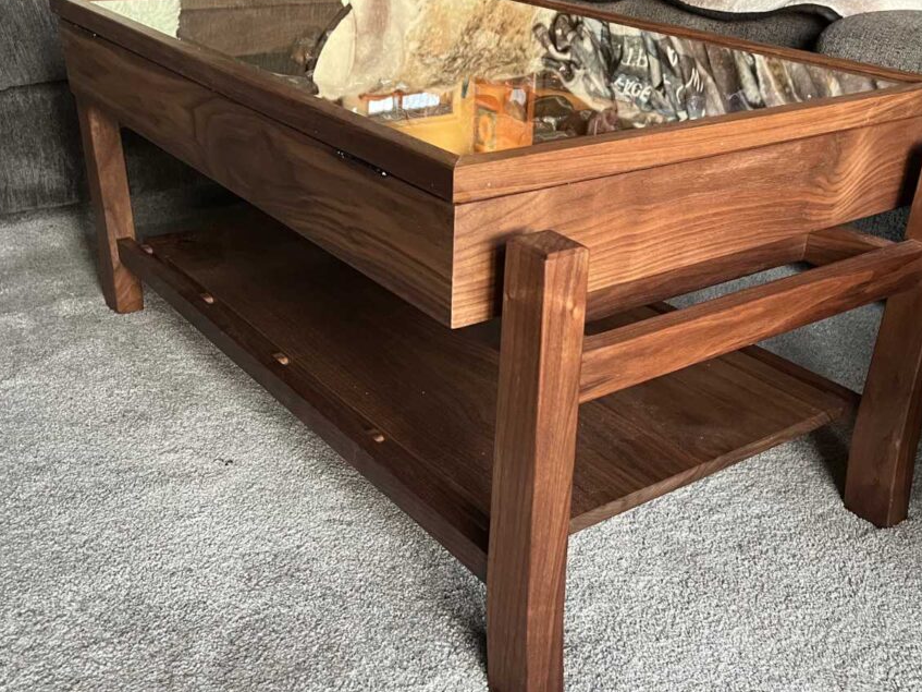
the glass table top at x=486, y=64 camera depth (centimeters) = 164
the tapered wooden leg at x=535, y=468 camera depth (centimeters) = 127
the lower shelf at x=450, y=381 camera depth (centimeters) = 165
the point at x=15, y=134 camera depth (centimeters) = 227
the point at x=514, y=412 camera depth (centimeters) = 127
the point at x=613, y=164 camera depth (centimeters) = 128
